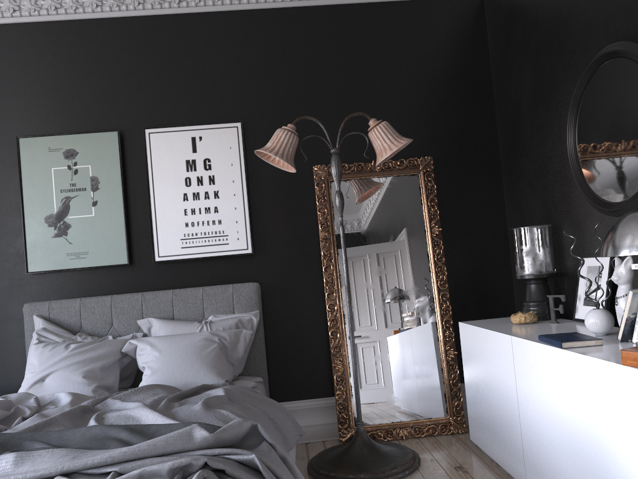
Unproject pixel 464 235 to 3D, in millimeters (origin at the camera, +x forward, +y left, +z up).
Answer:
(4554, -1199, 124)

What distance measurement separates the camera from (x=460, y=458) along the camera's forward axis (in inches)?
147

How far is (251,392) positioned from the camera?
3.37m

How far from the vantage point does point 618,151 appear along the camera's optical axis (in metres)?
2.96

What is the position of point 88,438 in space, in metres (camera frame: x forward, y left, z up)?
(2.33, 0.97, -0.79)

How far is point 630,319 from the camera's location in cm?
247

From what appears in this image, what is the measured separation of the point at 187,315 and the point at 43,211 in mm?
1398

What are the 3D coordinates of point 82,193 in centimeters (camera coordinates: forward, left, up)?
(433, 185, 45)

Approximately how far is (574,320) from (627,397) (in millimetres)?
1448

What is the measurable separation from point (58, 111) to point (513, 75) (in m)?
3.57

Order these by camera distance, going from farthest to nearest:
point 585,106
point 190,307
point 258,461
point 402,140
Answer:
1. point 190,307
2. point 402,140
3. point 585,106
4. point 258,461

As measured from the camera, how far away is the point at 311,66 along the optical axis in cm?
454

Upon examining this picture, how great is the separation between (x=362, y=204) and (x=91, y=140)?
221 centimetres

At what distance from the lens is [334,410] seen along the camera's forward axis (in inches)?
173

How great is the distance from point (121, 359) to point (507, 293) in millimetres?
3042

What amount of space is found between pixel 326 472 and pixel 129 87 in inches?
129

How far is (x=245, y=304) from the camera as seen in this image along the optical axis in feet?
13.9

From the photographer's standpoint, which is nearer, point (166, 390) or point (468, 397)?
point (166, 390)

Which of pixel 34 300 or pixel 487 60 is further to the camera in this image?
pixel 487 60

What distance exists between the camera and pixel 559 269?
3772 mm

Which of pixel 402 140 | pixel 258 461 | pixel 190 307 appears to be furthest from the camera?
pixel 190 307

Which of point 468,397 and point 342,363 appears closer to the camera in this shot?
point 468,397

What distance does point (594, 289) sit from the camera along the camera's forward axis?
3251 mm
